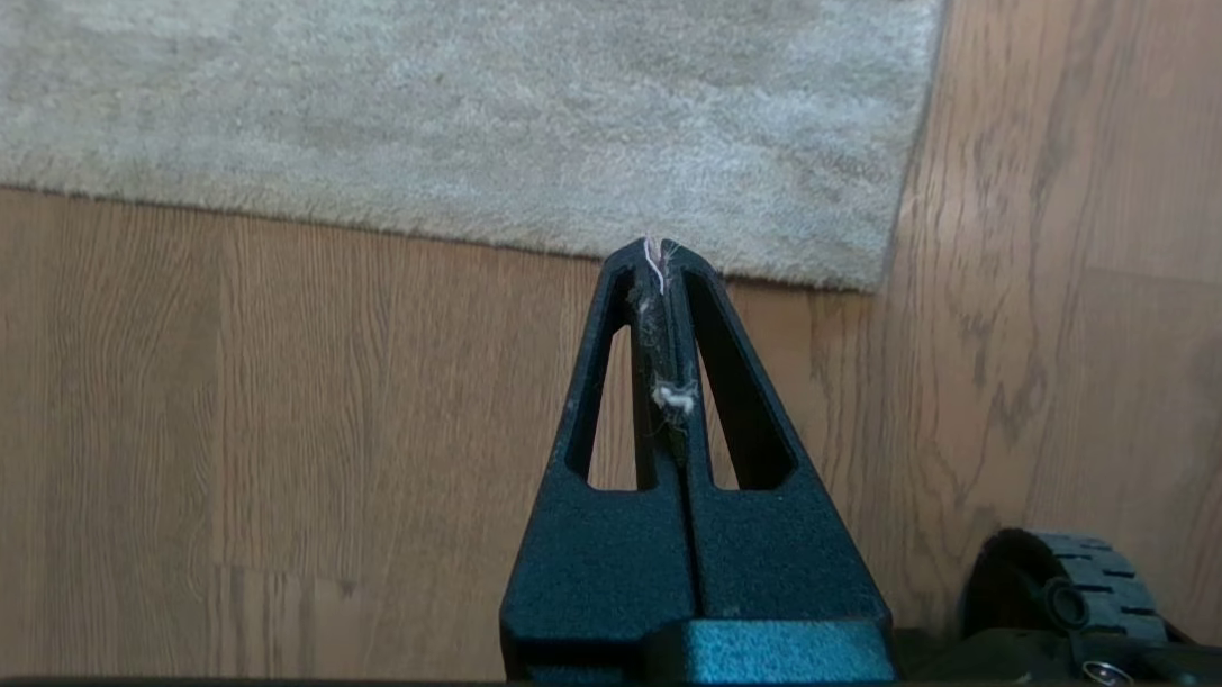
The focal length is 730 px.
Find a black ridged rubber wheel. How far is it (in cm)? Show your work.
Location: (1023, 572)
Edge pixels: (967, 582), (1145, 585)
Span in the image = sqrt((1145 - 967)^2 + (585 - 582)^2) = 178 px
Physical span: about 12.2 cm
Depth = focal length * physical span / span in the image = 730 * 12.2 / 178 = 50.0 cm
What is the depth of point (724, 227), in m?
0.523
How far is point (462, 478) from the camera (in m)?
0.575
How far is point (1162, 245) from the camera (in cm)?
54.3
